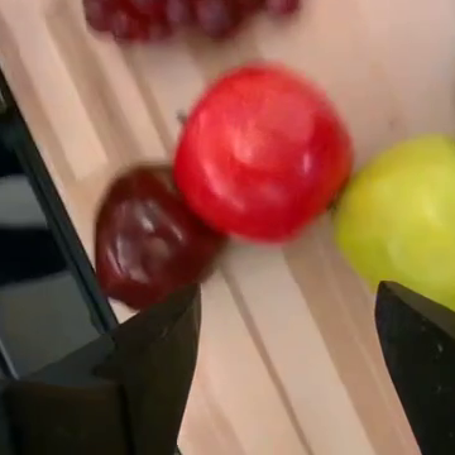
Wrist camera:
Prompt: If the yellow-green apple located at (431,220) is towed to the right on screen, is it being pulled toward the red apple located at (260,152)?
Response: No

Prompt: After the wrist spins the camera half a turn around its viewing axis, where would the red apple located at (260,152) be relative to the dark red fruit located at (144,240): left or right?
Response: Left

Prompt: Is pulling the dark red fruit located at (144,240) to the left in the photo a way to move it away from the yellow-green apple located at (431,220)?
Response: Yes

